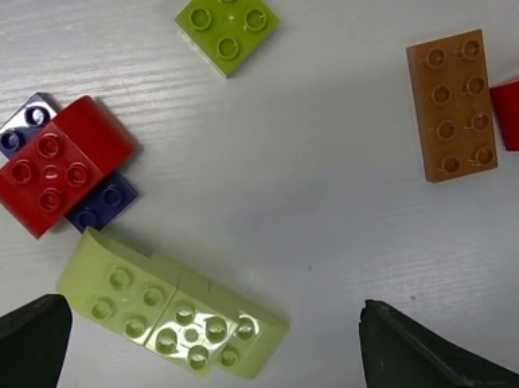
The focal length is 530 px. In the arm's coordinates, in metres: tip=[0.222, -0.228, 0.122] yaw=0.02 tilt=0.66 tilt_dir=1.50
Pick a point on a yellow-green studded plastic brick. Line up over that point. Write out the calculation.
Yellow-green studded plastic brick: pixel (227, 20)
Going straight down, the gripper lands at: (203, 233)
Gap right in the picture ≈ 0.011 m
Gap up in the picture ≈ 0.094 m
Picture right, in the arm's axes = (cos(yaw), sin(yaw)) = (cos(0.02), sin(0.02)) = (1.000, 0.020)
Picture up, in the arm's axes = (-sin(yaw), cos(yaw)) = (-0.020, 1.000)
Move = gap right × picture right + gap up × picture up = 0.011 × (1.000, 0.020) + 0.094 × (-0.020, 1.000) = (0.009, 0.094) m
Goal = tip + move = (0.222, -0.228) + (0.009, 0.094) = (0.231, -0.134) m
Distance to move = √(0.009² + 0.094²) = 0.094 m
Lined up before moving (within 0.02 m)? 0.094 ≥ 0.02, so no
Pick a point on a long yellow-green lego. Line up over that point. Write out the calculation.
Long yellow-green lego: pixel (147, 298)
Going straight down, the gripper lands at: (203, 233)
Gap right in the picture ≈ -0.024 m
Gap up in the picture ≈ -0.021 m
Picture right, in the arm's axes = (cos(yaw), sin(yaw)) = (cos(0.02), sin(0.02)) = (1.000, 0.020)
Picture up, in the arm's axes = (-sin(yaw), cos(yaw)) = (-0.020, 1.000)
Move = gap right × picture right + gap up × picture up = -0.024 × (1.000, 0.020) + (-0.021) × (-0.020, 1.000) = (-0.024, -0.021) m
Goal = tip + move = (0.222, -0.228) + (-0.024, -0.021) = (0.198, -0.249) m
Distance to move = √((-0.024)² + (-0.021)²) = 0.032 m
Lined up before moving (within 0.02 m)? 0.032 ≥ 0.02, so no
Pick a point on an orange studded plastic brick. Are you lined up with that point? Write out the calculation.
Orange studded plastic brick: pixel (449, 65)
Going straight down, the gripper lands at: (203, 233)
Gap right in the picture ≈ 0.111 m
Gap up in the picture ≈ 0.079 m
Picture right, in the arm's axes = (cos(yaw), sin(yaw)) = (cos(0.02), sin(0.02)) = (1.000, 0.020)
Picture up, in the arm's axes = (-sin(yaw), cos(yaw)) = (-0.020, 1.000)
Move = gap right × picture right + gap up × picture up = 0.111 × (1.000, 0.020) + 0.079 × (-0.020, 1.000) = (0.109, 0.081) m
Goal = tip + move = (0.222, -0.228) + (0.109, 0.081) = (0.331, -0.147) m
Distance to move = √(0.109² + 0.081²) = 0.136 m
Lined up (within 0.02 m)? 0.136 ≥ 0.02, so no
